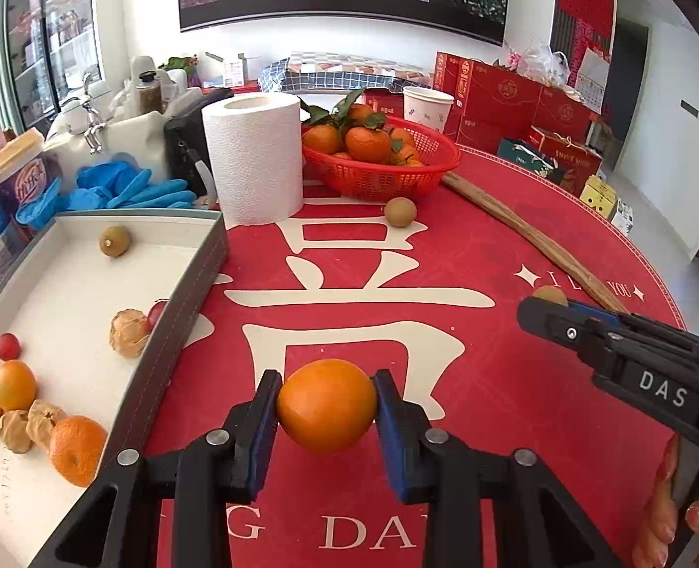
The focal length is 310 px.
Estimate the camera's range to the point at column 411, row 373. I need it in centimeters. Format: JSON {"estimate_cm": 16.3}
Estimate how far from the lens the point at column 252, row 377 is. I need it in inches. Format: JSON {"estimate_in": 6.0}
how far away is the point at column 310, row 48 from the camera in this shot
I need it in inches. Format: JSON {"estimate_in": 53.8}
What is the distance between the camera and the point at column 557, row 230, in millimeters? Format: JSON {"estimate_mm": 295}
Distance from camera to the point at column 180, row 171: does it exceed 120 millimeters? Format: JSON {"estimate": true}
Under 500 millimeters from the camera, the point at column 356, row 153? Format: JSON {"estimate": true}
